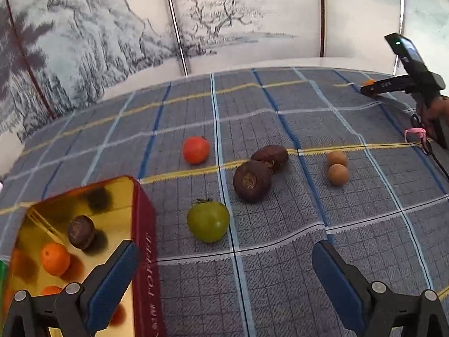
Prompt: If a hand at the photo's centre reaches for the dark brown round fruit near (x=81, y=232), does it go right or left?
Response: left

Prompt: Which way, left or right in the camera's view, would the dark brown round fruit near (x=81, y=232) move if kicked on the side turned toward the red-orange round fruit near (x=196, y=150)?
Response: left

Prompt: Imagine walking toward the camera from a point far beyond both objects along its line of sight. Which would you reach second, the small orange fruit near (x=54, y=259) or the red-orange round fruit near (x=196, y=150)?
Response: the small orange fruit

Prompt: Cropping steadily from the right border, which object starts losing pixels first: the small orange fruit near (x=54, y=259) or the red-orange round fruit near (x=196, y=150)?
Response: the red-orange round fruit

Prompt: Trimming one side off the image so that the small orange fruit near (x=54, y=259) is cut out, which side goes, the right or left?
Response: left

